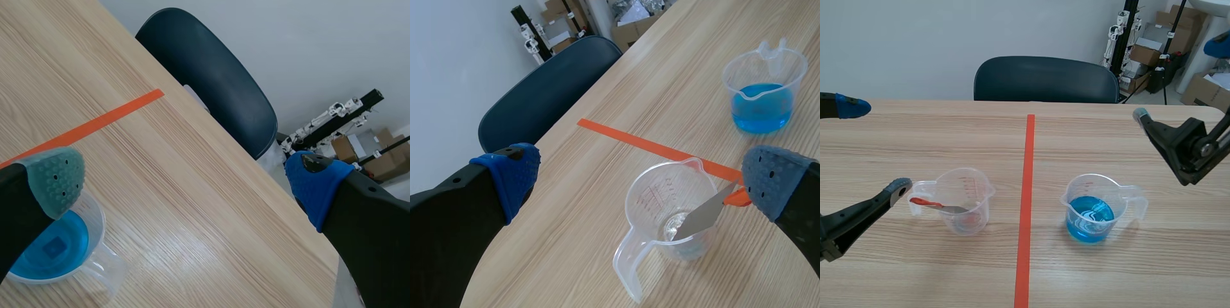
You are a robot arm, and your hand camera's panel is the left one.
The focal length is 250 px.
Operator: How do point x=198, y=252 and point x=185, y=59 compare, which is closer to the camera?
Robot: Point x=198, y=252
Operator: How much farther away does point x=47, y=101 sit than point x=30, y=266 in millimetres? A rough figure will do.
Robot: About 122 mm
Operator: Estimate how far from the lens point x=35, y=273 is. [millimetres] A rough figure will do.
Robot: About 258 mm
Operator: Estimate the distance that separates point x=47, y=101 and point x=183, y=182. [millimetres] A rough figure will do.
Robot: About 254 mm
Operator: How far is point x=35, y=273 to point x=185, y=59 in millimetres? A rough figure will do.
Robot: About 525 mm
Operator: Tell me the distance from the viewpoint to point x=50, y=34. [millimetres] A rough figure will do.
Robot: About 453 mm
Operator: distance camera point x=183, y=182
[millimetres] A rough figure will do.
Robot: About 447 mm
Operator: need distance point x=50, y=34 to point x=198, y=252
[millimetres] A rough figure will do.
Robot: About 468 mm
